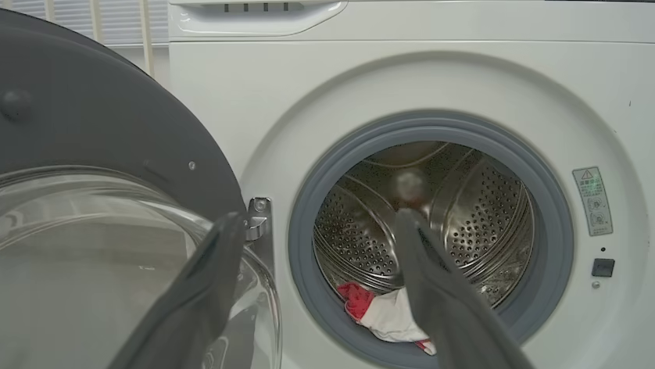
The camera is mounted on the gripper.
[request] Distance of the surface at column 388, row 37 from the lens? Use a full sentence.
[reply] Measured from the camera, the surface at column 388, row 37 is 13.8in away.
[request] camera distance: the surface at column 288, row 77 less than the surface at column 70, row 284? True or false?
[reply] False.
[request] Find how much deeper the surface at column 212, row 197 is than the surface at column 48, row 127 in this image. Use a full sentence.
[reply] Taking the surface at column 48, row 127 as the reference, the surface at column 212, row 197 is farther away by 5.4in.
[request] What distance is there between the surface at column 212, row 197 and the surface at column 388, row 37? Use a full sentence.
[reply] In the real scene, the surface at column 212, row 197 and the surface at column 388, row 37 are separated by 8.5in, point to point.
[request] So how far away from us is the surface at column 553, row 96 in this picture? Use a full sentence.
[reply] The surface at column 553, row 96 has a depth from the camera of 14.0in.
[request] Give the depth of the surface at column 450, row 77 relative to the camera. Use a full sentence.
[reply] The distance between the lens and the surface at column 450, row 77 is 14.3in.
